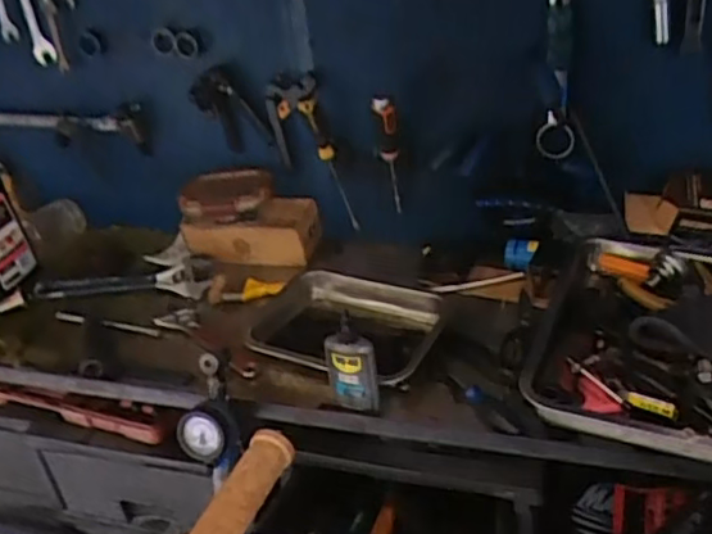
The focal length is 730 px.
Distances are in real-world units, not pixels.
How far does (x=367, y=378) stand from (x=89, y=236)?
2.347 feet

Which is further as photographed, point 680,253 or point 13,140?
point 13,140

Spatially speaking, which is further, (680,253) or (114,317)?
(114,317)

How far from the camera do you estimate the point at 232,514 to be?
0.527m

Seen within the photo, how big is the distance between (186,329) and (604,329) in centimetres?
58.8

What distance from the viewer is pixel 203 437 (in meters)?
0.854

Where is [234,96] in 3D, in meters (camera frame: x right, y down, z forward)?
(-0.191, -0.267, 1.159)

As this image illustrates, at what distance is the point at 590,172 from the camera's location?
1.049 metres

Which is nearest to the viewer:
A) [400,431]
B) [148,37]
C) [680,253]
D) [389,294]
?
[400,431]

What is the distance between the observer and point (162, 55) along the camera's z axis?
1156 millimetres

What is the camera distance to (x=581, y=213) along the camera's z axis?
1064mm

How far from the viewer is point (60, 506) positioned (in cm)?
116.7

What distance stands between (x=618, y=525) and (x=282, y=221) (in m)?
0.876

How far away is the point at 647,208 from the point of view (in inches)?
39.75

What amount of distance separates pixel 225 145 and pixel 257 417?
515mm

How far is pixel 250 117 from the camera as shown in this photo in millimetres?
1172

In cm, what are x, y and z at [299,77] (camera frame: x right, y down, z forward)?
(-8.7, -29.3, 113.8)

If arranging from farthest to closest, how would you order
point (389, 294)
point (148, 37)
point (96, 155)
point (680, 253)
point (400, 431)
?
point (96, 155)
point (148, 37)
point (389, 294)
point (680, 253)
point (400, 431)

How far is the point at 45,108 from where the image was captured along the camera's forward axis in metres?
1.297

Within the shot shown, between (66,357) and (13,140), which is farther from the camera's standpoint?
(13,140)

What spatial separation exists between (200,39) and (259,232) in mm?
311

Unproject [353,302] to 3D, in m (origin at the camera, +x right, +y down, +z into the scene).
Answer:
(-0.003, 0.051, 1.052)

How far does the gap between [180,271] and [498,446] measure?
60.8 cm
